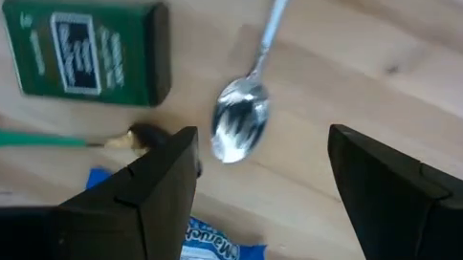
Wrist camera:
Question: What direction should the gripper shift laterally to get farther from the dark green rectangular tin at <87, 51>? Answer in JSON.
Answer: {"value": "right"}

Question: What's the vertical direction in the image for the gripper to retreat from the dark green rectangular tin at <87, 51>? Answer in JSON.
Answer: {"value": "down"}

